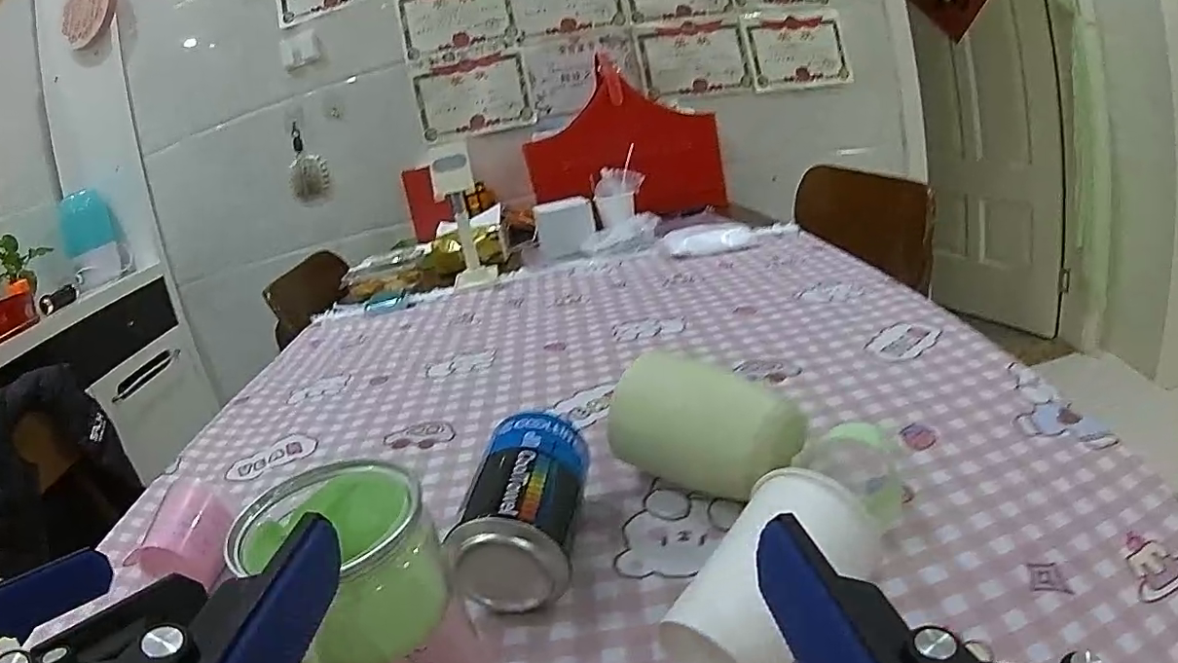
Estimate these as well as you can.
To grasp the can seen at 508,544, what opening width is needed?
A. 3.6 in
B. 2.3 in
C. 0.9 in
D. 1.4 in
B.
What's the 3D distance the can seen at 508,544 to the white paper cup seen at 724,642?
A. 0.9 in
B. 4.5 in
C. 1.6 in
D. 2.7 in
B.
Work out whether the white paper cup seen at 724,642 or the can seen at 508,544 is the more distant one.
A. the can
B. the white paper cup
A.
